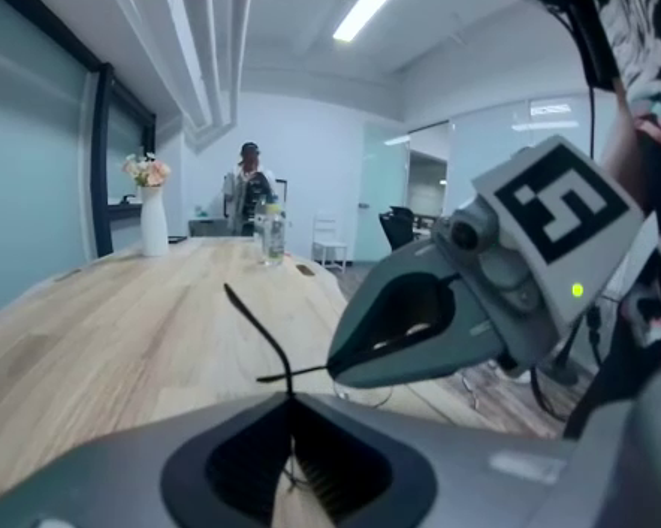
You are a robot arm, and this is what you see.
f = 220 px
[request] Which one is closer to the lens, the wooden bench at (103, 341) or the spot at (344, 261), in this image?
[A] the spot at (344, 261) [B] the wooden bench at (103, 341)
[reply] B
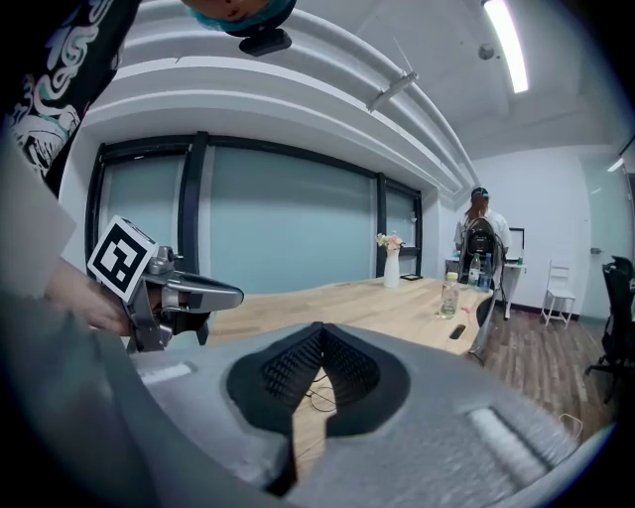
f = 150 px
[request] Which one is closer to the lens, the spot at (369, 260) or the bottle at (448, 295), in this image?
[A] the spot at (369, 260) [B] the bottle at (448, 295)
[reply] B
